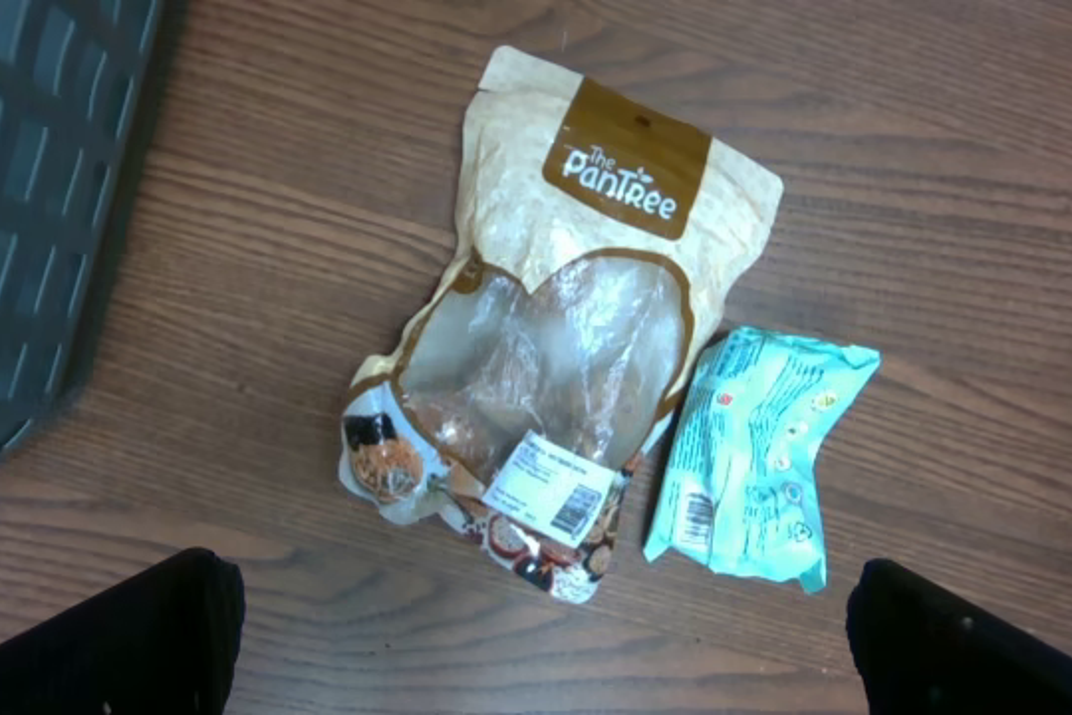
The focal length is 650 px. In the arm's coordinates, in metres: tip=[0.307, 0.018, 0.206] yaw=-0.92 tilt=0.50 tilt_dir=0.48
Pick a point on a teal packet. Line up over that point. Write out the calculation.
Teal packet: pixel (779, 384)
Spot straight below the gripper: (497, 452)
Error right in the picture ~ 0.124 m
Error up in the picture ~ 0.030 m
Picture right, in the arm's axes = (cos(yaw), sin(yaw)) = (cos(-0.92), sin(-0.92)) = (0.606, -0.796)
Picture up, in the arm's axes = (-sin(yaw), cos(yaw)) = (0.796, 0.606)
Move = error right * picture right + error up * picture up = 0.124 * (0.606, -0.796) + 0.030 * (0.796, 0.606) = (0.099, -0.081) m
New position = tip + move = (0.307, 0.018) + (0.099, -0.081) = (0.406, -0.063) m
Length of the move = sqrt(0.099**2 + (-0.081)**2) = 0.128 m
Lined up before the move (within 0.02 m)? 0.128 >= 0.02, so no
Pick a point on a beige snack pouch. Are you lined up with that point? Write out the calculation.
Beige snack pouch: pixel (614, 211)
Spot straight below the gripper: (497, 452)
Error right in the picture ~ 0.049 m
Error up in the picture ~ 0.106 m
Picture right, in the arm's axes = (cos(yaw), sin(yaw)) = (cos(-0.92), sin(-0.92)) = (0.606, -0.796)
Picture up, in the arm's axes = (-sin(yaw), cos(yaw)) = (0.796, 0.606)
Move = error right * picture right + error up * picture up = 0.049 * (0.606, -0.796) + 0.106 * (0.796, 0.606) = (0.114, 0.025) m
New position = tip + move = (0.307, 0.018) + (0.114, 0.025) = (0.421, 0.043) m
Length of the move = sqrt(0.114**2 + 0.025**2) = 0.117 m
Lined up (within 0.02 m)? 0.117 >= 0.02, so no
